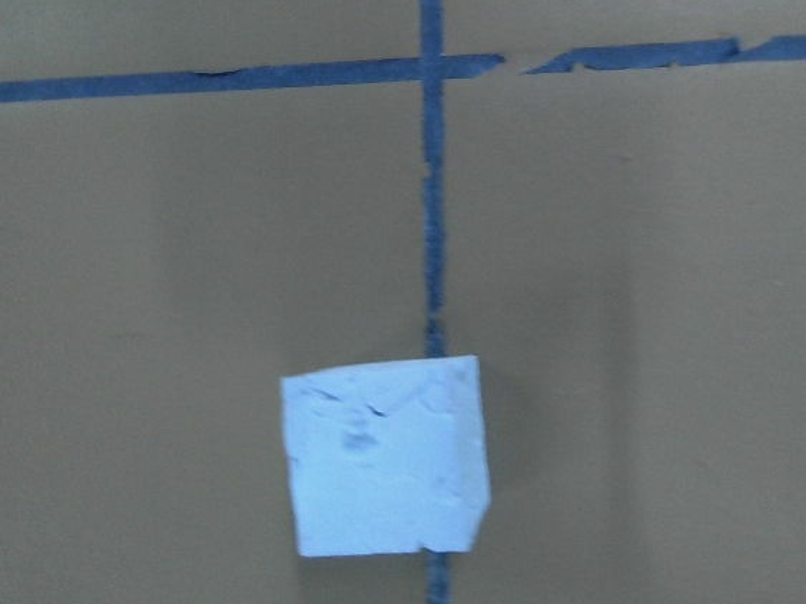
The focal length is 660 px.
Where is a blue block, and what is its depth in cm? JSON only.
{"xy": [387, 447], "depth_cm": 22.3}
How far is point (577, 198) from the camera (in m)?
0.28
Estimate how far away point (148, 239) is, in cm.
30.4
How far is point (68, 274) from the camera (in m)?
0.31
